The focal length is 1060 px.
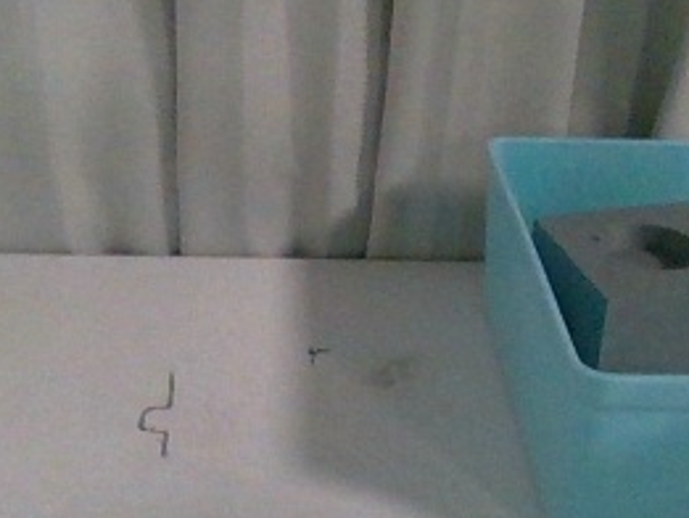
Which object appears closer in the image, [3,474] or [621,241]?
[3,474]

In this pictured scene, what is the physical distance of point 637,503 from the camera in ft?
1.441

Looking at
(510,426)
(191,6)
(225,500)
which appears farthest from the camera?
(191,6)

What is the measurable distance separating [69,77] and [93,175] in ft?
0.226

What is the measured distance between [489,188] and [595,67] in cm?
10.4

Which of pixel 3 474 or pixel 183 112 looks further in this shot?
pixel 183 112

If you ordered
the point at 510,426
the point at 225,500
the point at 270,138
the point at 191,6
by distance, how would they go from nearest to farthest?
the point at 225,500 → the point at 510,426 → the point at 191,6 → the point at 270,138

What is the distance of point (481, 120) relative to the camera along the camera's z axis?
629 mm

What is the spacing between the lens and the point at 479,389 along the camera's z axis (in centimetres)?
56.7

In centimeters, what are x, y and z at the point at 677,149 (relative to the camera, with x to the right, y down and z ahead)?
(18.7, -6.1, 61.1)

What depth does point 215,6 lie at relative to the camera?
1.904 ft

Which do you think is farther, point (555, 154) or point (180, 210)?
point (180, 210)

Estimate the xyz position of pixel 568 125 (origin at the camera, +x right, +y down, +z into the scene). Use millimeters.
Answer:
(134, -80, 647)

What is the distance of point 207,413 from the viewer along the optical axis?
1.770 feet

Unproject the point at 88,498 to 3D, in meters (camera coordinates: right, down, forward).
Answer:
(-0.120, 0.112, 0.483)

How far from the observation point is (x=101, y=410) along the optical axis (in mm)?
538

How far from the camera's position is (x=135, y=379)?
1.848 ft

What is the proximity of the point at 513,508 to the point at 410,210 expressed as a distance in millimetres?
231

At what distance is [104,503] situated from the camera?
480mm

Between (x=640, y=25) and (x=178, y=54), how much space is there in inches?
10.39

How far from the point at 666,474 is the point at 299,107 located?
306 millimetres

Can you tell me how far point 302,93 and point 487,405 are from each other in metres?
0.210

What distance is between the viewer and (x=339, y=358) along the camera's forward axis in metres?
0.586
